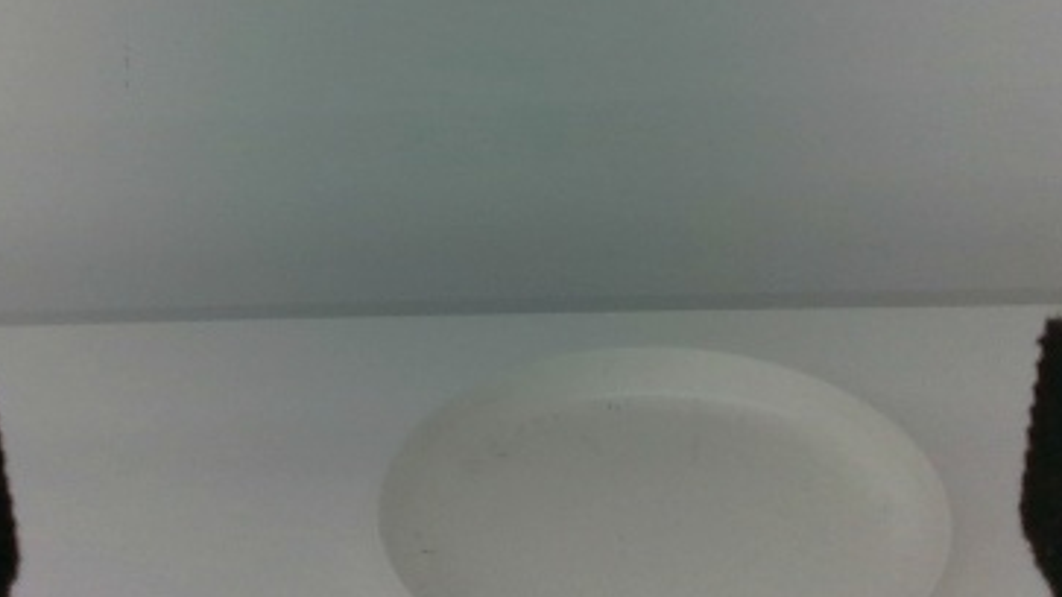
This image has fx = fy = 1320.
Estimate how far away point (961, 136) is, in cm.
63.5
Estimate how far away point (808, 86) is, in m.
0.630
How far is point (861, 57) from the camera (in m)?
0.624
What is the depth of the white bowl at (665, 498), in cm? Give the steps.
Real size ≈ 19.7 cm
Opposite edges: (381, 494), (943, 494)
Apparent size = 943 - 381 = 562 px
Distance from the camera = focal length * real size / apparent size = 1320 * 19.7 / 562 = 46.3 cm
